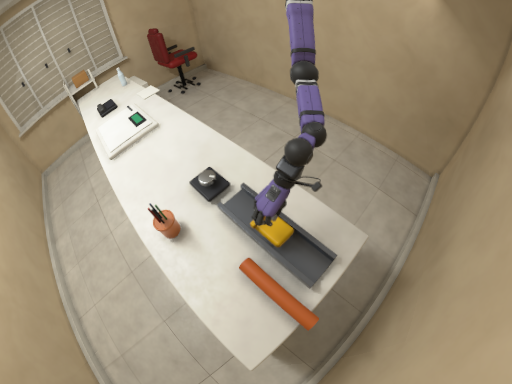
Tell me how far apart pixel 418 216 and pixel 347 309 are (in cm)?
101.2

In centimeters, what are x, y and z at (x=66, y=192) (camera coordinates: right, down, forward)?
(-242.7, 0.6, 210.4)

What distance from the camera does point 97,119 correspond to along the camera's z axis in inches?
60.95

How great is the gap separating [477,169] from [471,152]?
1.137 ft

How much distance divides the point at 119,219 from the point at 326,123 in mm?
2405

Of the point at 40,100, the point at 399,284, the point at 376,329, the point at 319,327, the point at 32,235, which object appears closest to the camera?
the point at 376,329

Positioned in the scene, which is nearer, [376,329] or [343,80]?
[376,329]

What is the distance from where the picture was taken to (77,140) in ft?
8.44

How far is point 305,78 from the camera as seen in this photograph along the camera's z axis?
639 mm

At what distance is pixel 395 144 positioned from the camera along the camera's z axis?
197.0cm

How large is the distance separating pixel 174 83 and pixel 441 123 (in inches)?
149.41

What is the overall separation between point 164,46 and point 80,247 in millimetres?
2585

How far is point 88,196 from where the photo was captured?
2024 mm

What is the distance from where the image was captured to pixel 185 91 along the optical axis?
3.08 meters

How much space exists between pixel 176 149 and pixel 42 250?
1903mm

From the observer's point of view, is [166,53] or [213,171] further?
[166,53]

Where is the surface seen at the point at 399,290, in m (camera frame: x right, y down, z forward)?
(0.859, 0.589, 1.039)

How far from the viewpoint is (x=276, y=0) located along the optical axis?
5.742 feet

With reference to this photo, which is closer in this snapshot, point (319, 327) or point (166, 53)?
point (319, 327)

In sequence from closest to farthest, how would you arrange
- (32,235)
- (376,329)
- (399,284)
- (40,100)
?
(376,329) < (399,284) < (32,235) < (40,100)

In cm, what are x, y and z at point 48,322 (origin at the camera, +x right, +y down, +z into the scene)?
(-154.3, 97.0, 90.9)

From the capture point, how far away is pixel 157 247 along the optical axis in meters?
0.84

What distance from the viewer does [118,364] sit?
1067mm
